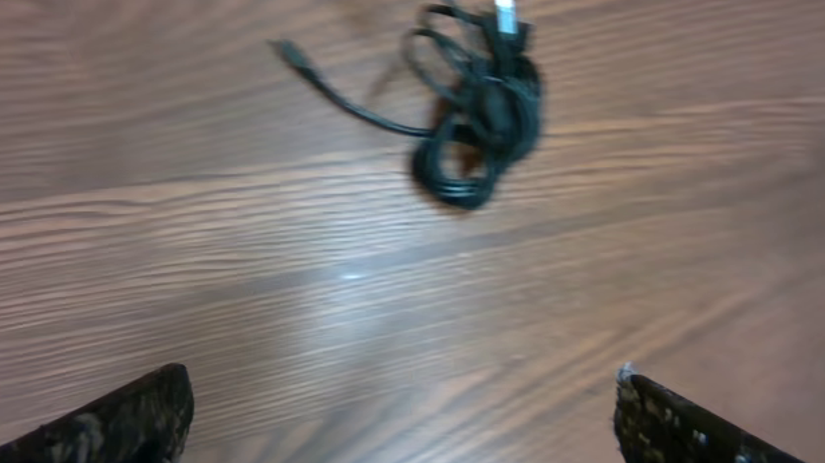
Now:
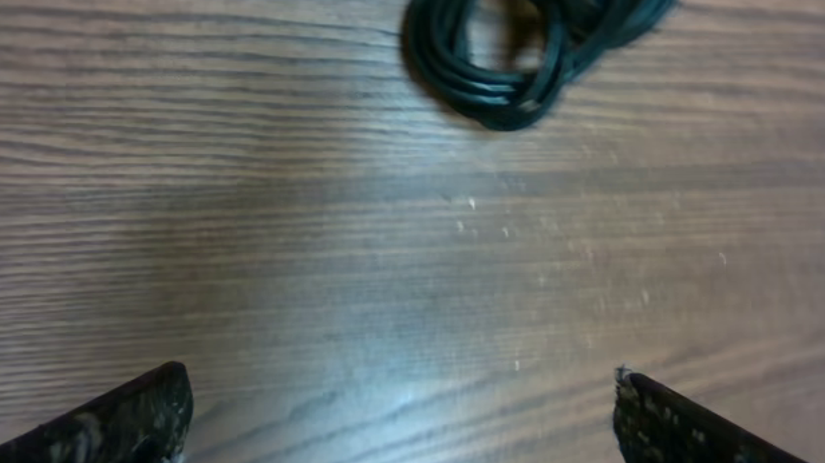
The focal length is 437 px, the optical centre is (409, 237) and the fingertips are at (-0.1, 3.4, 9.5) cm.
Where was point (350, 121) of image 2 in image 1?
[387, 220]
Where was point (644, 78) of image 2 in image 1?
[539, 172]
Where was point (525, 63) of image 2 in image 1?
[474, 175]
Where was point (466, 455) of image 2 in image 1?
[494, 437]
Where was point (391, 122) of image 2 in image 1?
[410, 217]
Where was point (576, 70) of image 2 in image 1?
[497, 175]
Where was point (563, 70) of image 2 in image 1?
[491, 176]
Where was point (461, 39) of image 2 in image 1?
[437, 169]
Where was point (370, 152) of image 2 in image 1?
[402, 236]
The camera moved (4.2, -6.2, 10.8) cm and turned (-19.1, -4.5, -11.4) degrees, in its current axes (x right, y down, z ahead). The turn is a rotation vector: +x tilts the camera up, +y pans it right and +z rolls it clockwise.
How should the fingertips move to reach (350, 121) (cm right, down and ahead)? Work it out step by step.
In image 1: (387, 220)
Lens distortion: small
Without the rotation = (387, 220) rotated by (19.1, 4.5, 11.4) degrees = (440, 66)
Parallax in x = 440 - 350 = 90 px
Pixels from centre = 440 - 409 = 31 px
Depth = (focal length * move right - pixels from centre * move ahead) / parallax = (437 * 4.2 - 31 * 10.8) / 90 = (1835.4 - 334.8) / 90 = 1500.6 / 90 = 16.7 cm
Right of the camera = (x - centre x) * depth / focal length = (350 - 409) * 16.7 / 437 = -2.3 cm
Down from the camera = (y - centre y) * depth / focal length = (121 - 237) * 16.7 / 437 = -4.4 cm
From the fingertips = (right, down, depth) - fingertips = (-2.3, -4.4, 16.7) - (-0.1, 3.4, 9.5) = (-2.2, -7.8, 7.2) cm
Is that point where the fingertips would close? no
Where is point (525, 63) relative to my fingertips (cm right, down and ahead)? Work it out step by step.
In image 1: (474, 175)
Lens distortion: small
Without the rotation = (474, 175) rotated by (19.1, 4.5, 11.4) degrees = (547, 32)
Parallax in y = 32 - 63 = -31 px
Pixels from centre = 32 - 237 = -205 px
Depth = (focal length * move down - pixels from centre * move ahead) / parallax = (437 * (-6.2) - (-205) * 10.8) / (-31) = (-2709.4 - (-2214)) / (-31) = -495.4 / (-31) = 16.0 cm
Right of the camera = (x - centre x) * depth / focal length = (525 - 409) * 16.0 / 437 = 4.2 cm
Down from the camera = (y - centre y) * depth / focal length = (63 - 237) * 16.0 / 437 = -6.4 cm
From the fingertips = (right, down, depth) - fingertips = (4.2, -6.4, 16.0) - (-0.1, 3.4, 9.5) = (4.3, -9.8, 6.5) cm
Is that point where the fingertips would close? no
